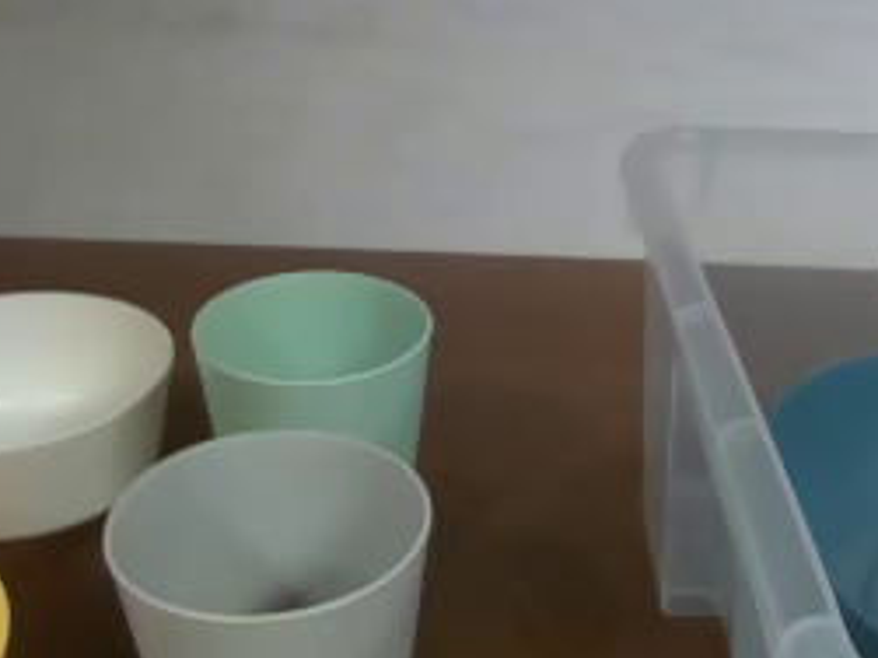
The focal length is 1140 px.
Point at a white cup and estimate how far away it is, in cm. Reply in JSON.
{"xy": [267, 526], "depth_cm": 31.2}
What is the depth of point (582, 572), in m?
0.40
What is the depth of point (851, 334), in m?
0.41
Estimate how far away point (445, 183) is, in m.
0.62
